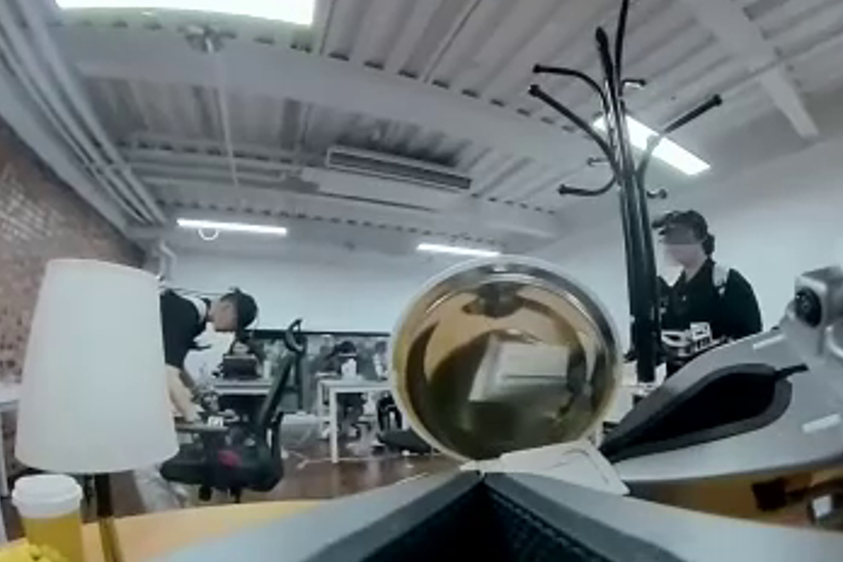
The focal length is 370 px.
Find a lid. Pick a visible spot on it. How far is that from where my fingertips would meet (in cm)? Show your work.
Where the fingertips would meet: pixel (498, 463), depth ≈ 11.0 cm
Lid: pixel (505, 357), depth ≈ 18.9 cm
Ahead = object depth − fingertip depth = 18.9 − 11.0 = 7.9 cm
Right of the fingertips ≈ 0.9 cm
Down from the fingertips ≈ -2.0 cm
Distance = √(ahead² + right² + down²) = √(7.9² + 0.9² + (-2.0)²) = 8.2 cm
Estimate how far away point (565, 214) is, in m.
4.538
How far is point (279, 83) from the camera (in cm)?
194.8
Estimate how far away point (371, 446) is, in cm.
382.8
